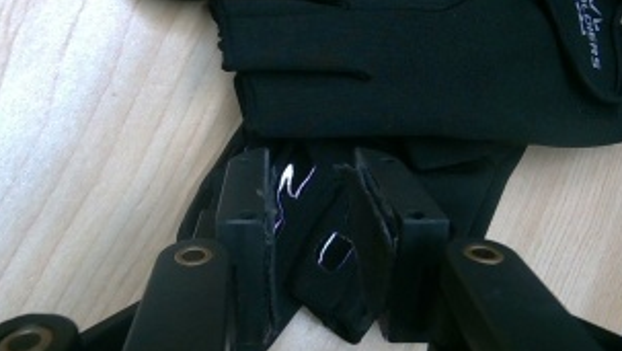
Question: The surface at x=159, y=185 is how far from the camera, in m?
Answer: about 0.147m

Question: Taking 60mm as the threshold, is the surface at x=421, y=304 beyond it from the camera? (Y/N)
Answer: Y

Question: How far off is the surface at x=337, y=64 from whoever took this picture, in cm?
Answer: about 14.4cm

